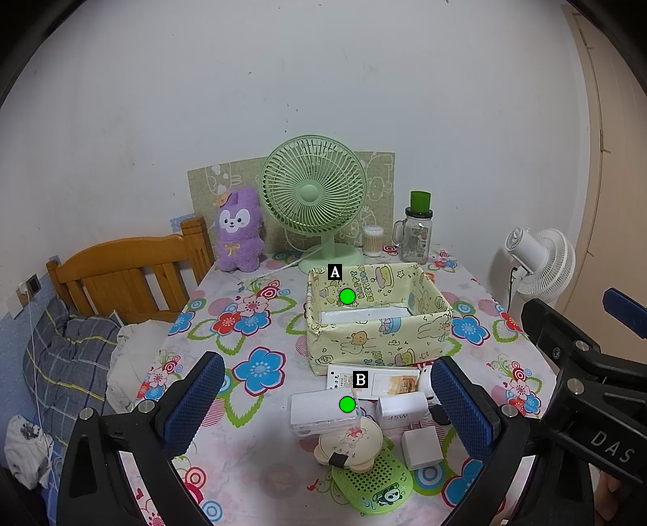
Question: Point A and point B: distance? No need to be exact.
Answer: That's roughly 0.22 metres.

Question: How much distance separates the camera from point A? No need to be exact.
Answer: It's roughly 0.44 metres from the lens.

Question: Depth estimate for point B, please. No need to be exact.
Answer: Approximately 0.26 metres.

